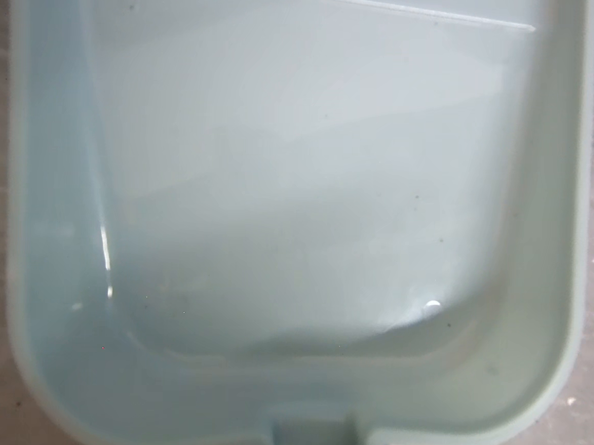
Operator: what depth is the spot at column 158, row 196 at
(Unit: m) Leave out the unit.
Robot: 0.091
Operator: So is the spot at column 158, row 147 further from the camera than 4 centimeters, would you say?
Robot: yes
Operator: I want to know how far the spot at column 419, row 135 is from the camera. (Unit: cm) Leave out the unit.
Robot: 9.7
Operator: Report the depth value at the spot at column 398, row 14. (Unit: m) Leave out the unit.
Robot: 0.096
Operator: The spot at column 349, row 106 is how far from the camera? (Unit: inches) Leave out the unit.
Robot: 3.7
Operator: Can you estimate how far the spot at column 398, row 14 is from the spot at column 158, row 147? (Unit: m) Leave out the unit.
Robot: 0.074
